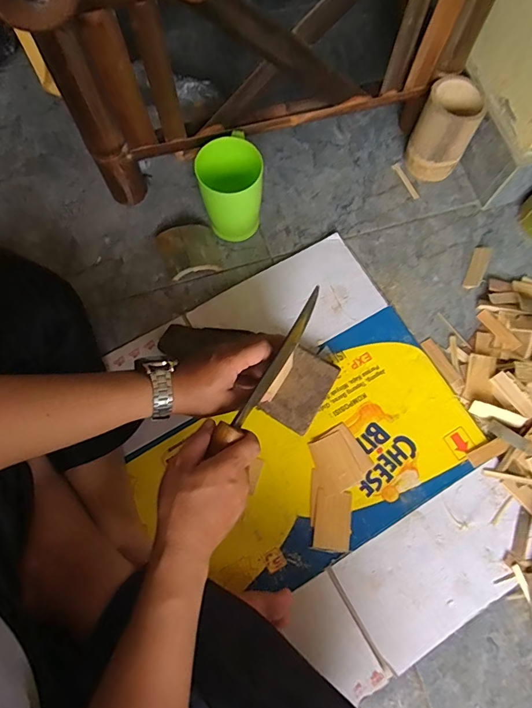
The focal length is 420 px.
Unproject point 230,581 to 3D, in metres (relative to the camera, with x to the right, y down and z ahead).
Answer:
(-0.045, 0.288, 0.537)

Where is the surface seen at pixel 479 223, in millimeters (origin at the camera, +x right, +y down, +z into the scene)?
(350, -215, 699)

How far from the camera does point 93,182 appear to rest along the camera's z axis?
70.5cm

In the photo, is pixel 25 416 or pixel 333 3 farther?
pixel 333 3

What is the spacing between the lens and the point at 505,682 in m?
0.515

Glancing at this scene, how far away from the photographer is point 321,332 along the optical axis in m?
0.630

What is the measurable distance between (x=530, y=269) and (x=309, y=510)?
0.514 meters

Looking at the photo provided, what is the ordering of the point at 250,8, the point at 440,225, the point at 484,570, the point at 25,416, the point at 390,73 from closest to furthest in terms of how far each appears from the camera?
the point at 25,416, the point at 250,8, the point at 484,570, the point at 390,73, the point at 440,225

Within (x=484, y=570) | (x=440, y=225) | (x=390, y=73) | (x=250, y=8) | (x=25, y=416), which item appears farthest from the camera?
(x=440, y=225)

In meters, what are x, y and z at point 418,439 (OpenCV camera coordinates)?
(0.214, 0.119, 0.594)

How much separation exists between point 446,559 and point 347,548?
0.129 meters

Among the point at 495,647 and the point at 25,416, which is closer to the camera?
the point at 25,416

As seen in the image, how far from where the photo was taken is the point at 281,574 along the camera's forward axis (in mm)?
542

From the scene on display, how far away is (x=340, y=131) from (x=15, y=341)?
618mm

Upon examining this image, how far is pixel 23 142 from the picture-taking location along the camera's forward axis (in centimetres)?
72.7

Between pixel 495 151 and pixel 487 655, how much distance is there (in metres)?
0.699

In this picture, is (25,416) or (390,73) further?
(390,73)

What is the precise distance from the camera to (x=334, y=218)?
2.275 feet

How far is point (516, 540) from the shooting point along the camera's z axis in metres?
0.556

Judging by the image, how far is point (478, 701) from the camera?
1.680 ft

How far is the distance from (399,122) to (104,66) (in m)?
0.508

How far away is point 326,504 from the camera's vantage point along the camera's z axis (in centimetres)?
56.2

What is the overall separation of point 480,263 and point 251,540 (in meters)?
0.540
